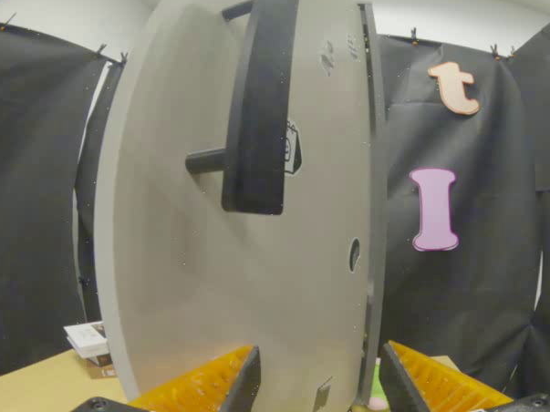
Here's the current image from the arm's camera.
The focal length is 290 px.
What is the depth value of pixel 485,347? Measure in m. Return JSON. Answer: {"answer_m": 0.675}
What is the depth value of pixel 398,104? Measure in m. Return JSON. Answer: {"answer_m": 0.849}
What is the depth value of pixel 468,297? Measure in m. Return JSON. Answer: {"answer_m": 0.736}
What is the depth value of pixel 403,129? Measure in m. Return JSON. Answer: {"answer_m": 0.835}
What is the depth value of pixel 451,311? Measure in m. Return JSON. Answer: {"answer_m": 0.750}
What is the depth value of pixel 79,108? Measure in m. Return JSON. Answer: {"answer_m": 0.998}
